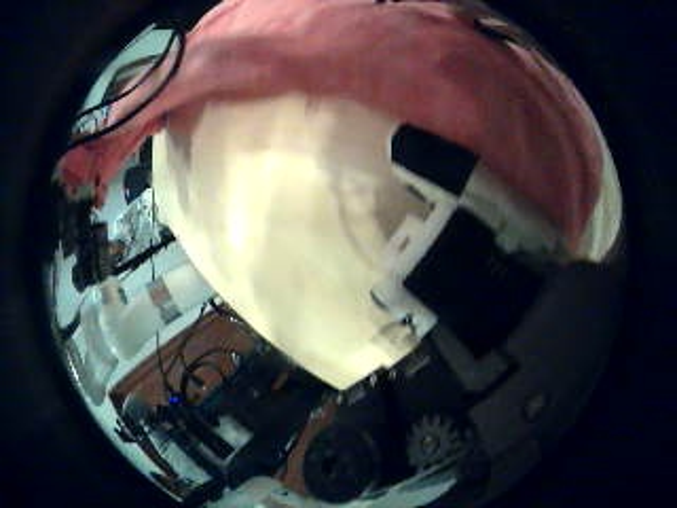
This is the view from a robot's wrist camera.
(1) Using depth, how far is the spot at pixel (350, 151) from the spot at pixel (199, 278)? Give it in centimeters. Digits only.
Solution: 37.2
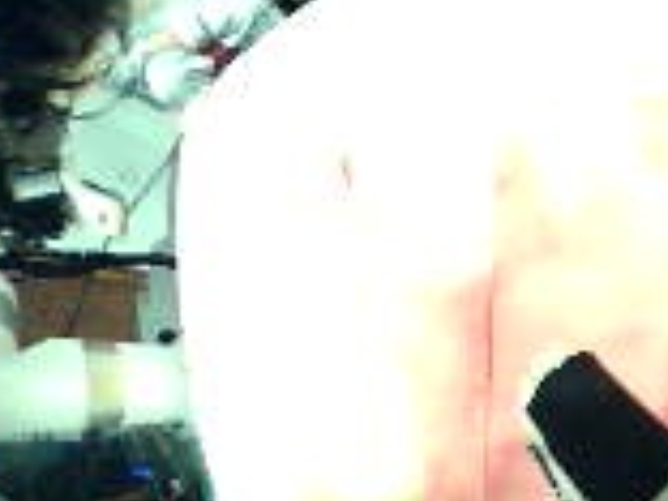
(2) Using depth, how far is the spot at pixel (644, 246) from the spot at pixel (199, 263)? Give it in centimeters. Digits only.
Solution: 40.7
